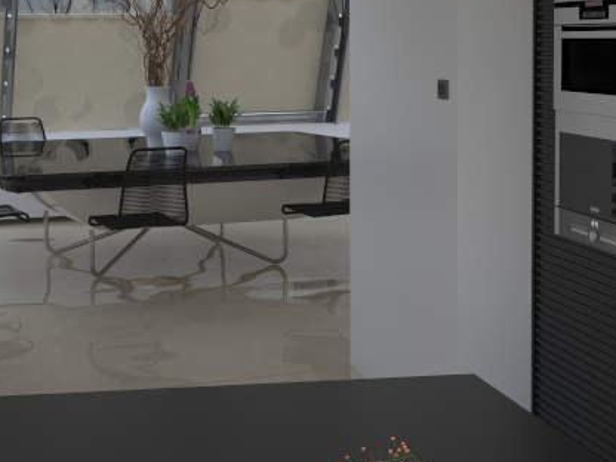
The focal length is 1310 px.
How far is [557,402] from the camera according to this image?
4628 mm

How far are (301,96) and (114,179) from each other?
15.8ft

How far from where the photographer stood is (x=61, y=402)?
2.39m

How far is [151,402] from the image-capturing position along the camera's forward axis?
94.4 inches

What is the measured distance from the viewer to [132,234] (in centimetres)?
1018

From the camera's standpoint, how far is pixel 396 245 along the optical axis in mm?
5422

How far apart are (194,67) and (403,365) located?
6.62 metres

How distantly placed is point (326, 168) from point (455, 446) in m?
6.06

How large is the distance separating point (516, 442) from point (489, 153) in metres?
2.55

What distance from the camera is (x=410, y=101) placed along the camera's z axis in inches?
202

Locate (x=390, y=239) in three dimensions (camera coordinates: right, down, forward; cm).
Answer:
(34, 3, 550)

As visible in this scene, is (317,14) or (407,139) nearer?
(407,139)

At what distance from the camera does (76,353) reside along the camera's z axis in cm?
636

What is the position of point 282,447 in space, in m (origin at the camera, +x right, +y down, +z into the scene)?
(-0.04, 0.34, 2.15)

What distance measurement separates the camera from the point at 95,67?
1114cm

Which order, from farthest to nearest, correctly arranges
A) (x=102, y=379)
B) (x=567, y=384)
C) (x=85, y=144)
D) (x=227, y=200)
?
(x=85, y=144) → (x=227, y=200) → (x=102, y=379) → (x=567, y=384)

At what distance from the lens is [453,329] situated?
4.76 m

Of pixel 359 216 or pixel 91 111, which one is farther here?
pixel 91 111

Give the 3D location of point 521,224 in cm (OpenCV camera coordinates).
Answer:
(75, -3, 473)

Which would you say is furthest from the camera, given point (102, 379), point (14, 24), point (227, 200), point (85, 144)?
point (14, 24)

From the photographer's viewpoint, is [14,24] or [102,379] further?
[14,24]

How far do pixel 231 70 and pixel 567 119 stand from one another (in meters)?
7.56

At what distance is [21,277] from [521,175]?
14.7 ft
